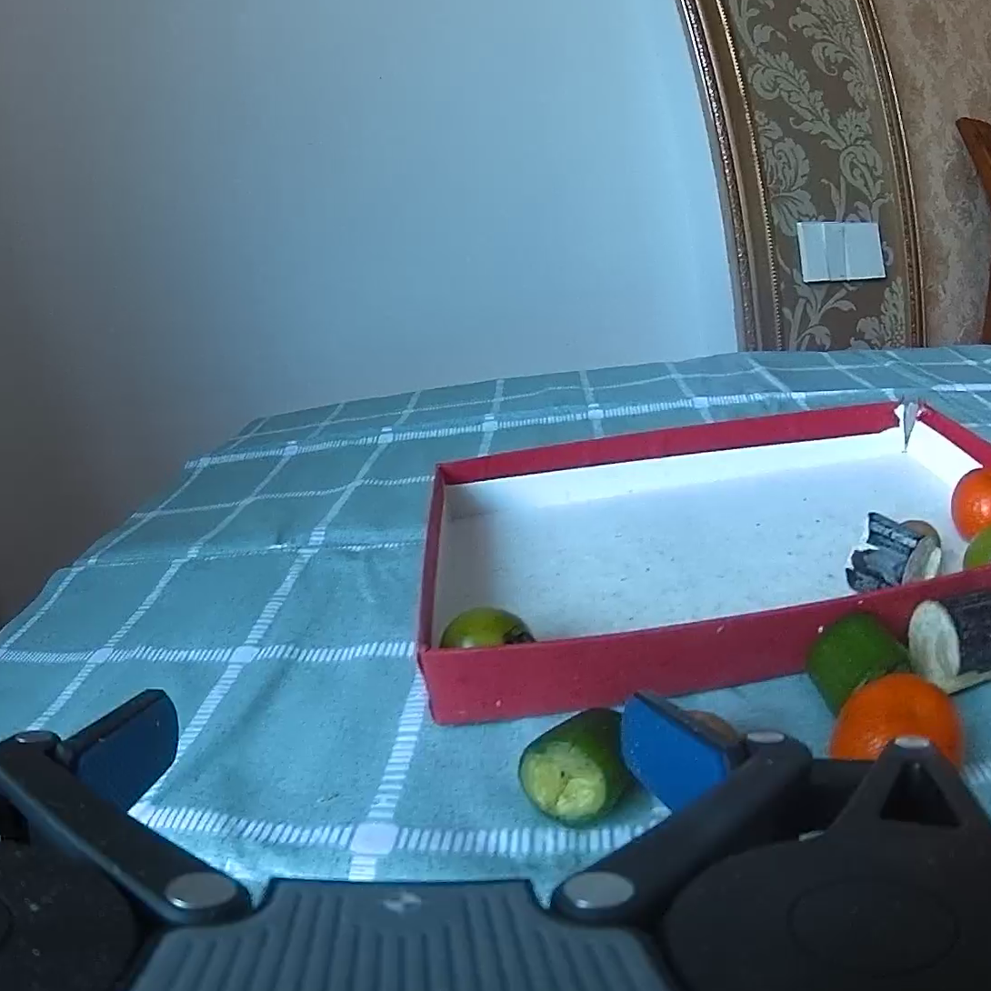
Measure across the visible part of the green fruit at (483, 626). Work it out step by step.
Physical size ≈ 2.8 cm
Edge pixels: (445, 628), (524, 624)
Size in the image = √((524 - 445)² + (628 - 624)²) = 79 px
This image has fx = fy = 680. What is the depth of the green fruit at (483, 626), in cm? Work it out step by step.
Depth = focal length × physical size / size in the image = 680 × 2.8 / 79 = 24.1 cm
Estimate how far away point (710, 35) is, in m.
0.659
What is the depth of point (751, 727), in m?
0.198
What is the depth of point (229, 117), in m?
0.760
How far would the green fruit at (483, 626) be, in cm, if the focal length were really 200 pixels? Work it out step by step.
Depth = focal length × physical size / size in the image = 200 × 2.8 / 79 = 7.1 cm
